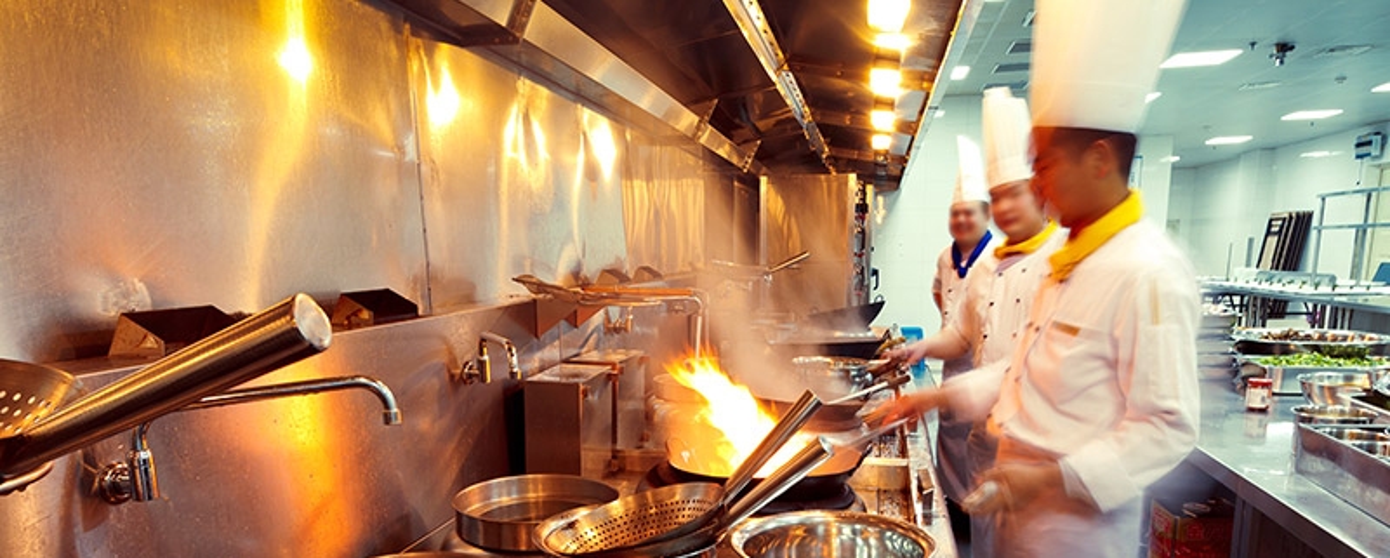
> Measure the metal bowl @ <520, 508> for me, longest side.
0.28 m
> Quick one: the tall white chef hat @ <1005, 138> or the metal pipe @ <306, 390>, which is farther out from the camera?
the tall white chef hat
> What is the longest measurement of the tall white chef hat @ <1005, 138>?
0.29 m
